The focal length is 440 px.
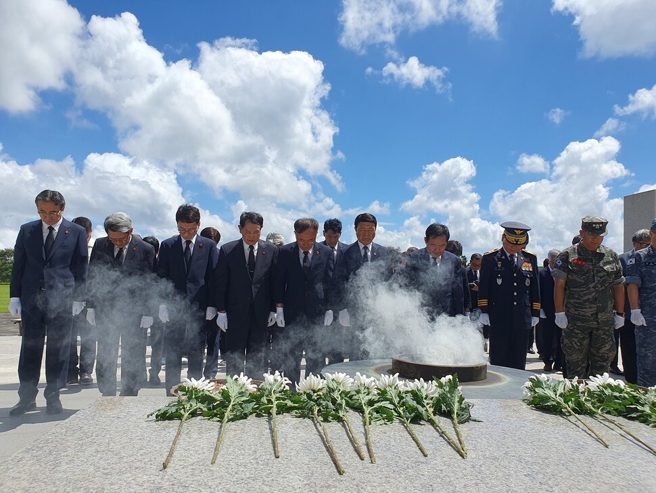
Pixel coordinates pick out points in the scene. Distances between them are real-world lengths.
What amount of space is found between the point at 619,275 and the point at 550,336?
162 inches

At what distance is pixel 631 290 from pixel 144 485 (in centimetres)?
611

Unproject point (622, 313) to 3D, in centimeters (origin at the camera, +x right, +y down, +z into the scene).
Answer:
(363, 82, 548)

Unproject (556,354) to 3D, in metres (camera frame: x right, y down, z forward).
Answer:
(4.43, 2.09, 8.62)

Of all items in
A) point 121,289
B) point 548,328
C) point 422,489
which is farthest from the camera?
point 548,328

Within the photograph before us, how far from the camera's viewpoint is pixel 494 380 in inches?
158

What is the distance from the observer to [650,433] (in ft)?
8.75

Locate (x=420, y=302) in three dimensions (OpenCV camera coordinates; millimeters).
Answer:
(1231, 738, 5875)

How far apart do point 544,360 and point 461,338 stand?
539 centimetres

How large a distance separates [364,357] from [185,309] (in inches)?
96.7

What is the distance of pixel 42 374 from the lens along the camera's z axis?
755cm

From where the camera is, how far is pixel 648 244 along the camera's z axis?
6758 millimetres

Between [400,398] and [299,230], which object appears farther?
[299,230]

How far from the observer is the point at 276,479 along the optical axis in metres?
2.04

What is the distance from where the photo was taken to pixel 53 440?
8.11 ft

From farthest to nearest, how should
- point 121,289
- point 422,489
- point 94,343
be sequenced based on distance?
point 94,343 > point 121,289 > point 422,489

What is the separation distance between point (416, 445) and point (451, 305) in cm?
381

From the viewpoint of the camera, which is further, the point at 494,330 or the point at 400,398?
the point at 494,330

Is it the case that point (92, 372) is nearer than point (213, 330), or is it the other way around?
point (213, 330)

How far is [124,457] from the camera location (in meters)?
2.24

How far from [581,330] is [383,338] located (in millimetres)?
2406

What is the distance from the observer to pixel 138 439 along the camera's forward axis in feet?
8.04

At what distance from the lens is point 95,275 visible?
18.1 feet
